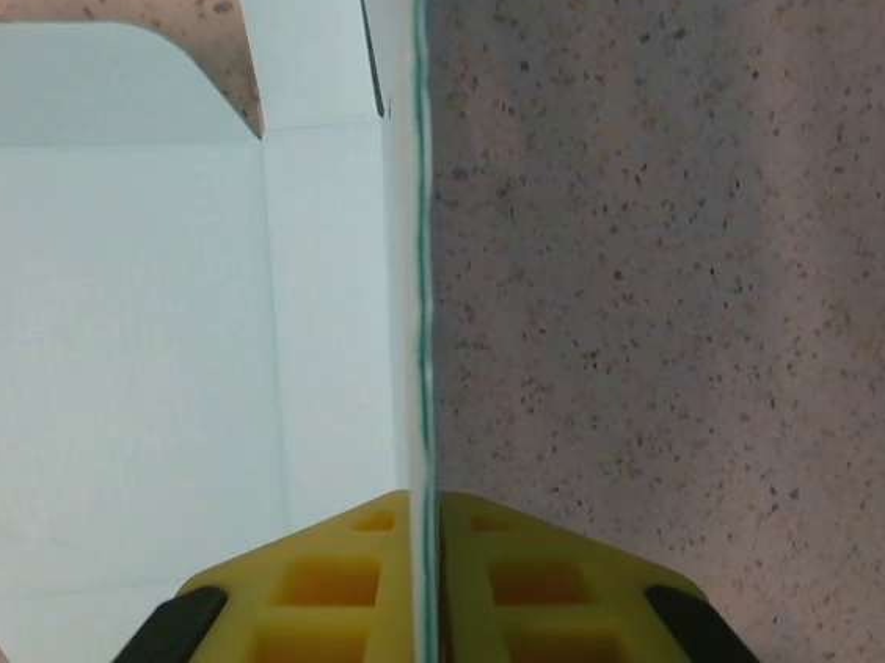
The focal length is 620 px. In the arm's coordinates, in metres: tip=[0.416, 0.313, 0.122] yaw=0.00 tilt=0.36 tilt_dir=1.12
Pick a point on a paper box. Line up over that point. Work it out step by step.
Paper box: pixel (174, 369)
Where the gripper would land: (377, 360)
Offset right in the image ≈ -0.063 m
Offset up in the image ≈ 0.000 m
Image right, in the arm's axes = (cos(yaw), sin(yaw)) = (cos(0.00), sin(0.00)) = (1.000, 0.000)
Image up, in the arm's axes = (-sin(yaw), cos(yaw)) = (0.000, 1.000)
Move = offset right · image right + offset up · image up = -0.063 · (1.000, 0.000) + 0.000 · (0.000, 1.000) = (-0.063, 0.000) m
New position = tip + move = (0.416, 0.313) + (-0.063, 0.000) = (0.353, 0.313) m
Distance to move = √((-0.063)² + 0.000²) = 0.063 m
Already lined up (within 0.02 m)? 0.063 ≥ 0.02, so no
